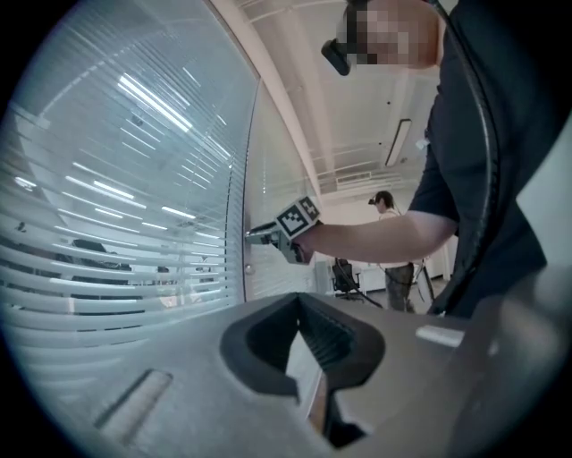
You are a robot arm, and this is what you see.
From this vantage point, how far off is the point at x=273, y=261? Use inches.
20.8 in.
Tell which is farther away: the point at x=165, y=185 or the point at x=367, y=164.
The point at x=367, y=164.
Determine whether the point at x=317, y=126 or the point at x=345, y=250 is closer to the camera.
The point at x=345, y=250.
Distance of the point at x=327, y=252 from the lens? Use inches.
11.4 in.
